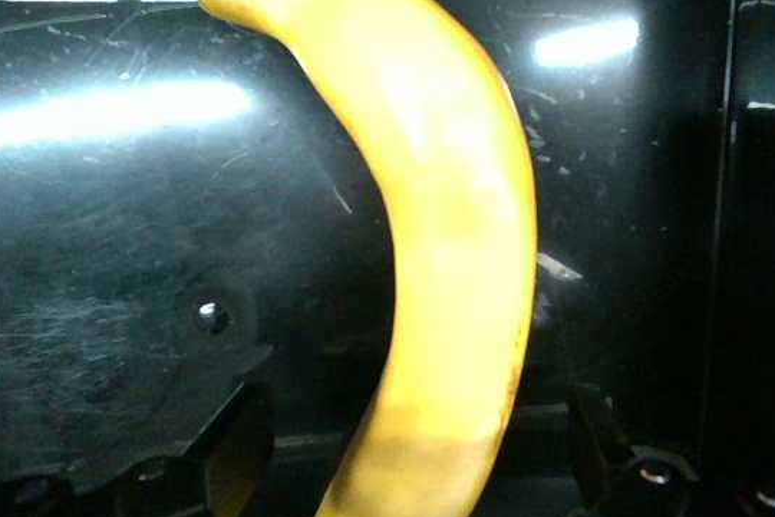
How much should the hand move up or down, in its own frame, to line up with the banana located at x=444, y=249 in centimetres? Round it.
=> The banana located at x=444, y=249 is 6 cm up.
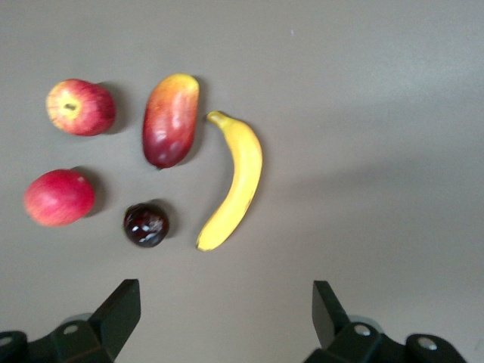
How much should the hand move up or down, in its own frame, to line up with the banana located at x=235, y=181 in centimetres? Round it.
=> The banana located at x=235, y=181 is 5 cm up.
